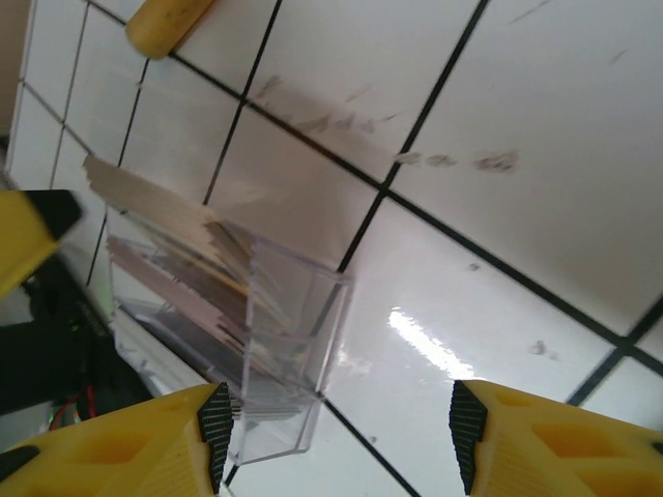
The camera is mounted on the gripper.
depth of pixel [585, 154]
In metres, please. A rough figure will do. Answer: About 0.13 m from the camera.
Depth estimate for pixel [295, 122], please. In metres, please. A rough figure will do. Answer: Its depth is about 0.20 m.
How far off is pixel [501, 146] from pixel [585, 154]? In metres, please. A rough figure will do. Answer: It's about 0.03 m.
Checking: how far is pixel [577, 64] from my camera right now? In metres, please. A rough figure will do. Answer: Maybe 0.13 m.
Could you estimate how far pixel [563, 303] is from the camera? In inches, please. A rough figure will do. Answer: Somewhere near 5 in.
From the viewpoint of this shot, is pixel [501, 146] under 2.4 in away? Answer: No.
